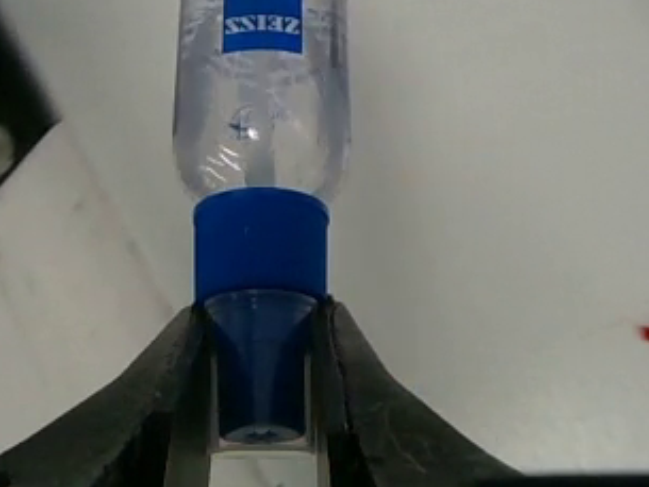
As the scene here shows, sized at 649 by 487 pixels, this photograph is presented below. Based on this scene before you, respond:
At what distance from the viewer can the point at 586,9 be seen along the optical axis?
1.042 ft

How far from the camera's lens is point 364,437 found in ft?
0.285

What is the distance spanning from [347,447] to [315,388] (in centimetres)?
1.7

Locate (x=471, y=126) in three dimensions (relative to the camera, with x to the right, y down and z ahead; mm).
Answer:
(59, -48, 342)

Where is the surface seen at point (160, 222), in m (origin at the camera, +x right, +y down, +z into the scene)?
(-0.084, -0.011, 0.427)

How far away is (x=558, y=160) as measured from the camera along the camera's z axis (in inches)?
12.79

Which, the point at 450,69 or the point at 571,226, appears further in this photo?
the point at 450,69

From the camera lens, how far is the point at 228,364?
0.360 feet

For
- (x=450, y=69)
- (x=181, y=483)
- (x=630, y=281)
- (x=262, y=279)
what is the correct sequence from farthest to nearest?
(x=450, y=69) > (x=630, y=281) > (x=262, y=279) > (x=181, y=483)

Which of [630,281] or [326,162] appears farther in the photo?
[630,281]

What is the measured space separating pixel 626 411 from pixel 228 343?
0.237m

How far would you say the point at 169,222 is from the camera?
0.424m

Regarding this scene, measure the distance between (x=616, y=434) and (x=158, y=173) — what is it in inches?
9.68

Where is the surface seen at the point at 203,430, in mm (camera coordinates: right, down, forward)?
(-13, 20, 88)

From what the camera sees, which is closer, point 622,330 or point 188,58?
point 188,58

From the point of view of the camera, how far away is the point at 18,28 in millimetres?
478

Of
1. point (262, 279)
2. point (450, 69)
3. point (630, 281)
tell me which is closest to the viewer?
point (262, 279)

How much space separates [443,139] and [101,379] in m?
0.228

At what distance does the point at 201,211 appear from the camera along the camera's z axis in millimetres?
144

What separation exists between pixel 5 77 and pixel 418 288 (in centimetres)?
28.1

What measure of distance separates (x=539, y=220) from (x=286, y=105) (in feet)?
0.681

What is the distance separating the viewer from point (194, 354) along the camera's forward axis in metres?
0.118

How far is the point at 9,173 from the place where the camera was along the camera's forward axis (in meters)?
0.482
